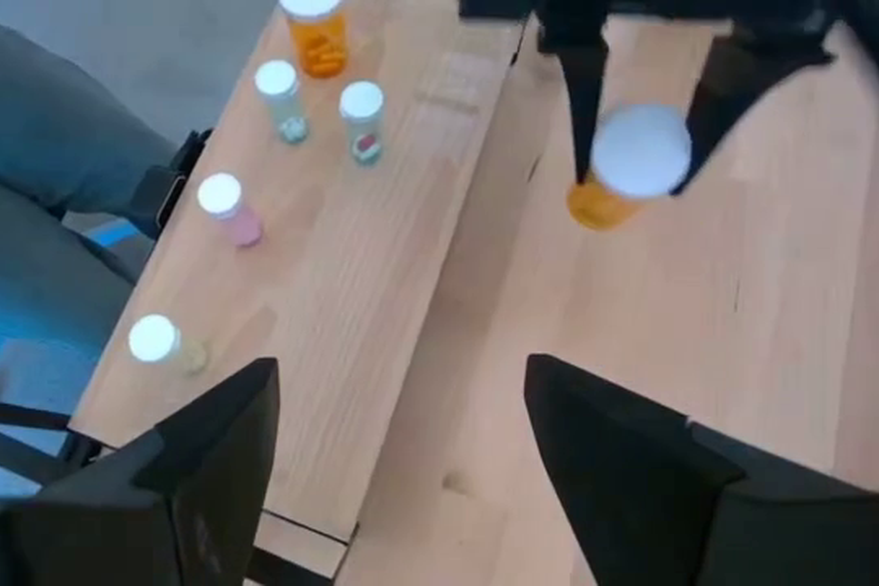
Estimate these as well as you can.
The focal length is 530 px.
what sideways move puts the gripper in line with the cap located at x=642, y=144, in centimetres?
12.0 centimetres to the right
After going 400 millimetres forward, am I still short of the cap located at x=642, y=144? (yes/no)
No
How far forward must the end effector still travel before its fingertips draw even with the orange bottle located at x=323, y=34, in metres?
Roughly 0.311 metres
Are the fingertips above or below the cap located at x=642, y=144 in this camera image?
Below
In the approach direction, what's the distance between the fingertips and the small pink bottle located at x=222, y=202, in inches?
Roughly 8.5 inches
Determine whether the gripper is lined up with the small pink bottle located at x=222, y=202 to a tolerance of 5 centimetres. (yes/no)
No
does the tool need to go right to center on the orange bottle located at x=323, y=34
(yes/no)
No
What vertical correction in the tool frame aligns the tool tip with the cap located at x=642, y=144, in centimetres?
3.3 centimetres up
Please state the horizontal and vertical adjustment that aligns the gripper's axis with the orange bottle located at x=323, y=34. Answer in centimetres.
3.9 centimetres to the left and 9.3 centimetres up
